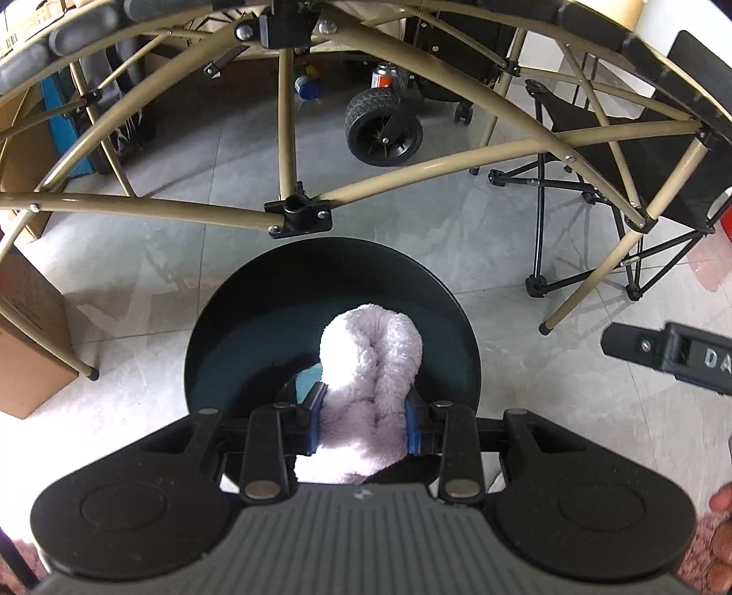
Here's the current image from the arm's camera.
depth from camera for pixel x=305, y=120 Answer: 82.2 centimetres
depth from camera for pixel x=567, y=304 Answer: 48.5 centimetres
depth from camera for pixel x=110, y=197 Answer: 18.2 centimetres
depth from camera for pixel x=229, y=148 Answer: 75.2 centimetres
